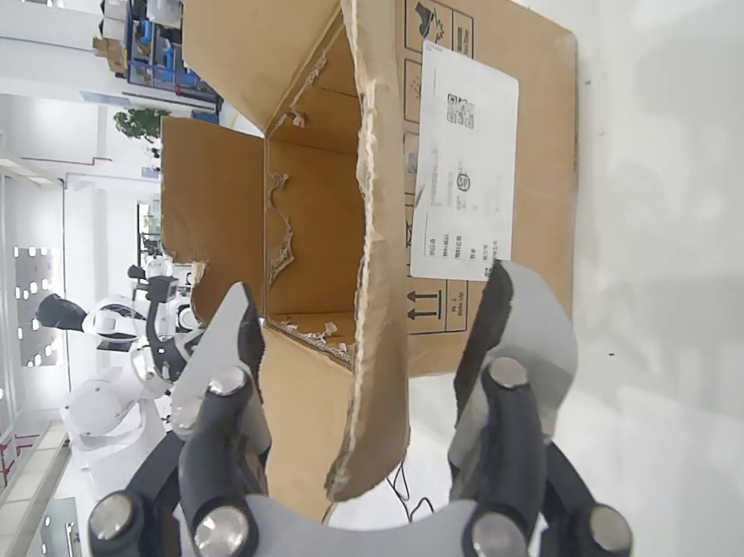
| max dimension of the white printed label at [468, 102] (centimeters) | 12.8 |
